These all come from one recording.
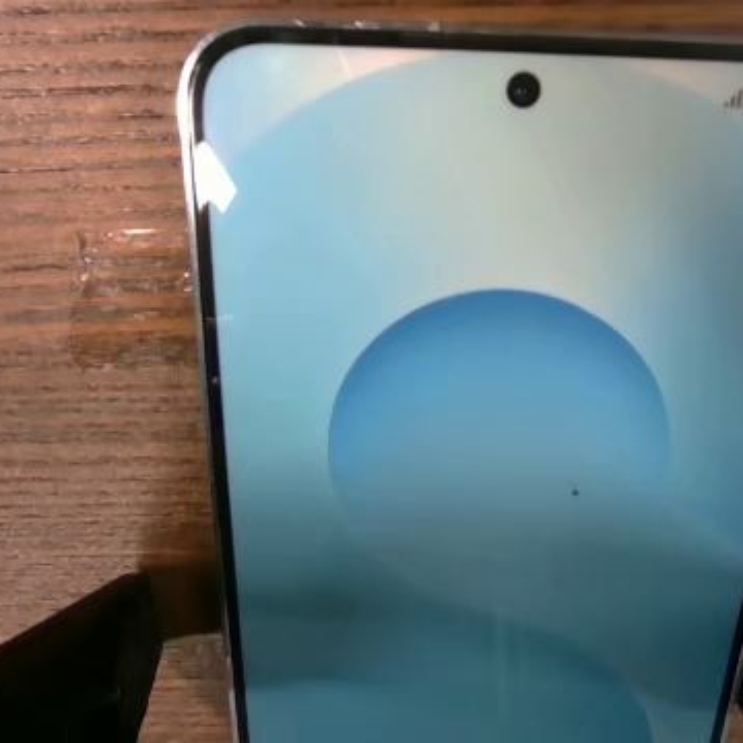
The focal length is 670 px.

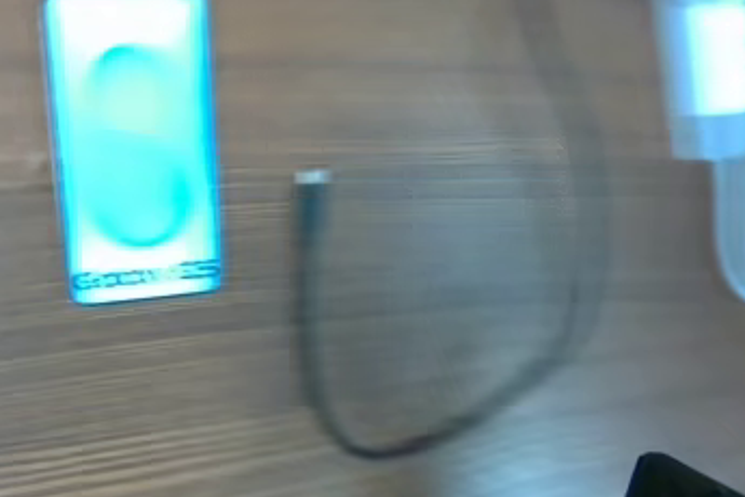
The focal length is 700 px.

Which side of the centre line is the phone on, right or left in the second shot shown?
left
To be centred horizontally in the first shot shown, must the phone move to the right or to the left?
left
